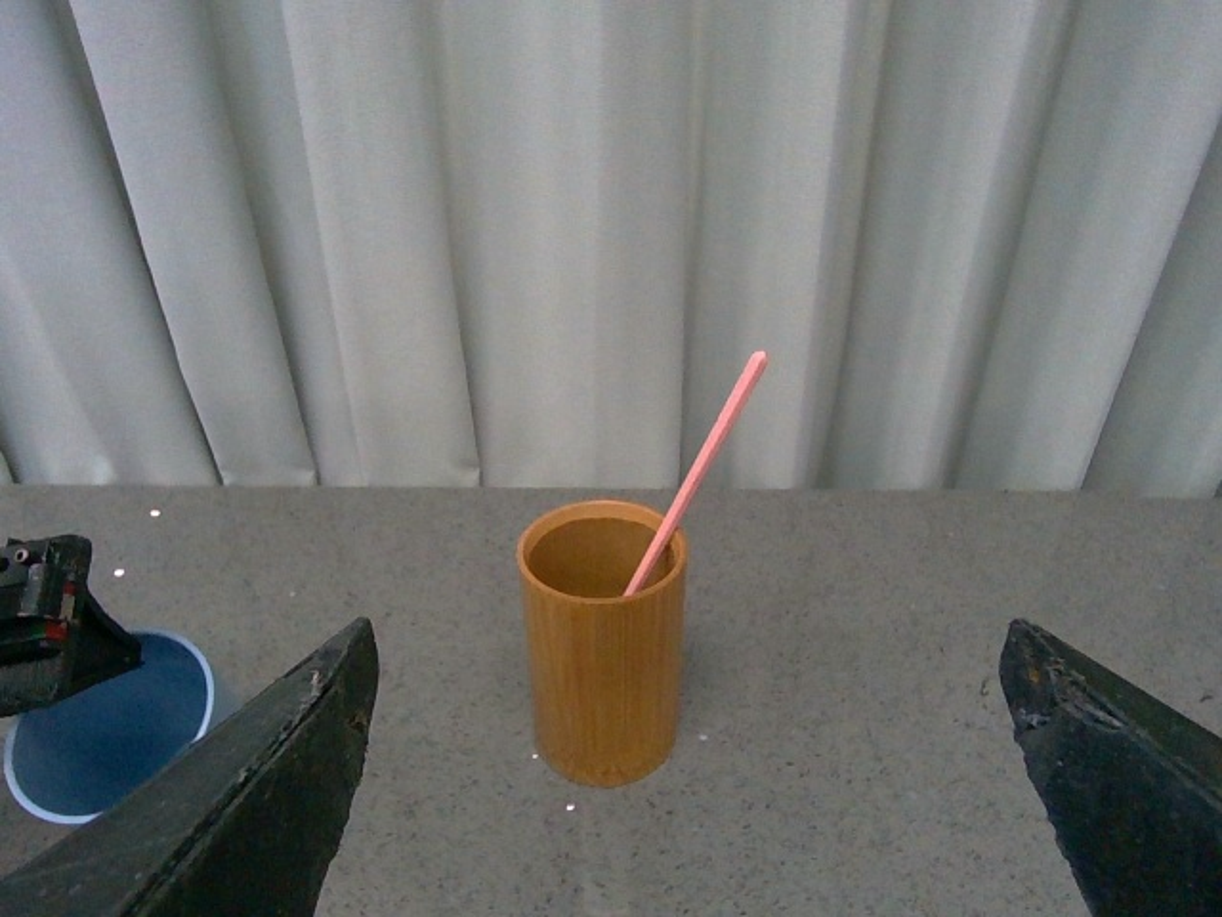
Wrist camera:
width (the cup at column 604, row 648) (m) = 0.075
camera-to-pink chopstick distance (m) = 0.353
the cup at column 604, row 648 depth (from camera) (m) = 0.348
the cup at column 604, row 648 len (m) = 0.150
